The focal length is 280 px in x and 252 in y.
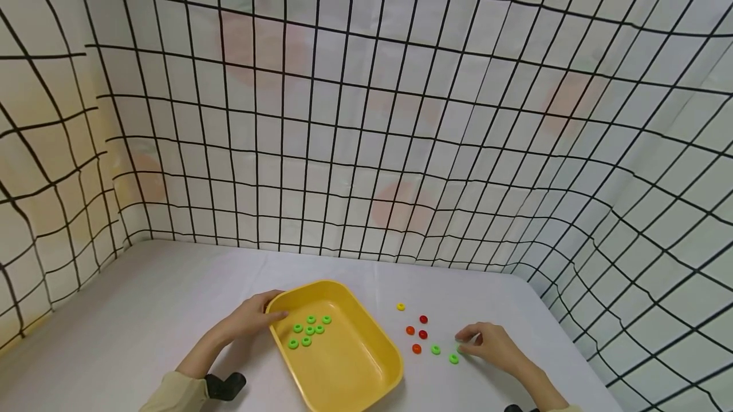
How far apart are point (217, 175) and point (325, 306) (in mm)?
382

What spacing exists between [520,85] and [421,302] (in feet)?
1.719

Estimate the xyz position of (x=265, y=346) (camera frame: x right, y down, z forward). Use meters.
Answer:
(-0.167, 0.272, 0.486)

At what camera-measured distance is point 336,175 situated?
60.3cm

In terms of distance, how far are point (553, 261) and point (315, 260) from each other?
0.621 meters

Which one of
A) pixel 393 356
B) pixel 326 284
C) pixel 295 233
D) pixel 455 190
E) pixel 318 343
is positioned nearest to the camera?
pixel 393 356

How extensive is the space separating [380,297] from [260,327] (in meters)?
0.276

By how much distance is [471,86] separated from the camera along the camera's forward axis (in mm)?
503

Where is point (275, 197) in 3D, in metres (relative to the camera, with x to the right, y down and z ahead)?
(-0.193, -0.026, 0.628)

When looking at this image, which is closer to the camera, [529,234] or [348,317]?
[348,317]

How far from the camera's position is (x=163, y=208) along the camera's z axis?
0.637 m

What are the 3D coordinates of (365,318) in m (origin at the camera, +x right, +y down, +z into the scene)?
(0.008, 0.227, 0.505)

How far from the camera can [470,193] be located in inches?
24.78

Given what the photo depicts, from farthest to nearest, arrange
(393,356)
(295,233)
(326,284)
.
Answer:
(295,233)
(326,284)
(393,356)

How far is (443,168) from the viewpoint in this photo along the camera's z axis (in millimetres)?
589

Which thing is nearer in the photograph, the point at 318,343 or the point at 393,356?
the point at 393,356

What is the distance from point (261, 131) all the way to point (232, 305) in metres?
0.404

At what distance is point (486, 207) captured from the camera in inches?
25.64

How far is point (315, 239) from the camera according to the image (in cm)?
69.7

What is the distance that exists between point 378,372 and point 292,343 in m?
0.157

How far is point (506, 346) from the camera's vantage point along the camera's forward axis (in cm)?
45.2

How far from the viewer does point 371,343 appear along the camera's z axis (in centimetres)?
50.1

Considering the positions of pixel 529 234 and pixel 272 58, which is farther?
pixel 529 234
